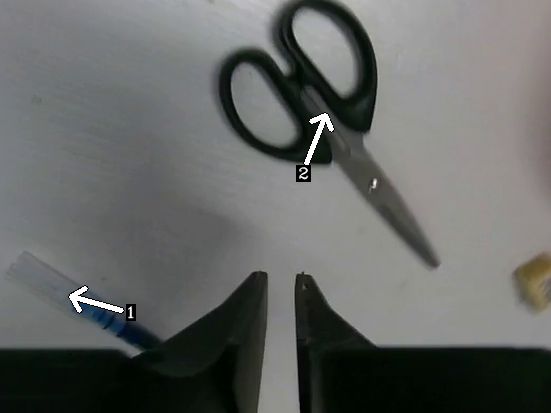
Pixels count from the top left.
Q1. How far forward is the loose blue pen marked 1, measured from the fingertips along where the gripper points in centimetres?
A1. 2.0 centimeters.

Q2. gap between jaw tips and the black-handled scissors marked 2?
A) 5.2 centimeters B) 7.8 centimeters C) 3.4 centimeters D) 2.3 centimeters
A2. B

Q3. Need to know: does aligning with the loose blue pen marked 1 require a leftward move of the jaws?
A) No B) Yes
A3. B

